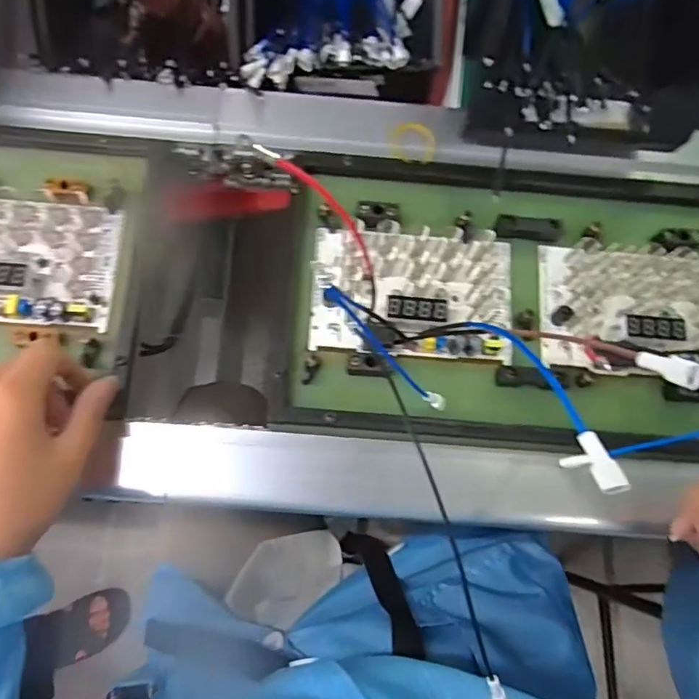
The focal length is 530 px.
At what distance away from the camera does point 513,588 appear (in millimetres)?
487

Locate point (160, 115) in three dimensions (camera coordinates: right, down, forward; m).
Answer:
(-0.138, -0.168, 0.396)

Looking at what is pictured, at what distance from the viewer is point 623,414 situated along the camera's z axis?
1.201ft

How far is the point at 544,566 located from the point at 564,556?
0.591 m

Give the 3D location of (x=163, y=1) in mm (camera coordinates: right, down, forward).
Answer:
(-165, -304, 488)

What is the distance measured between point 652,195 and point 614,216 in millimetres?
29

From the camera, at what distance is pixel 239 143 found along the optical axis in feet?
1.291

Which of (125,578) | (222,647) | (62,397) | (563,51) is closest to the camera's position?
(62,397)

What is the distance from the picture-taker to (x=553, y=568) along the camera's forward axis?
0.517m

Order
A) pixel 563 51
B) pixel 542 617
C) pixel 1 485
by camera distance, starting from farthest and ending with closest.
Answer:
1. pixel 542 617
2. pixel 563 51
3. pixel 1 485

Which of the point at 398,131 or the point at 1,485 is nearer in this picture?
the point at 1,485

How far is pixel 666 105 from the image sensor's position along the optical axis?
0.376 meters

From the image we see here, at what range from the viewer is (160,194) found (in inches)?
28.25

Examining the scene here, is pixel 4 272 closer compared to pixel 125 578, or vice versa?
pixel 4 272

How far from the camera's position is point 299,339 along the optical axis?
356mm

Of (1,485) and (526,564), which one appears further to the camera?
(526,564)

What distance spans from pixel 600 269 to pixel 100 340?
0.344m

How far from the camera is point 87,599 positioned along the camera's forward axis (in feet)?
3.001

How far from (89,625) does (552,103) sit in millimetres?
1040

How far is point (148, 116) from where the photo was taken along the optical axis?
395mm

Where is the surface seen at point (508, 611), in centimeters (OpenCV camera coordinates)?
(14.3, 23.9, 47.2)

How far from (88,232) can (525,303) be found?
305 millimetres

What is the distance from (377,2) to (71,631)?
3.394ft
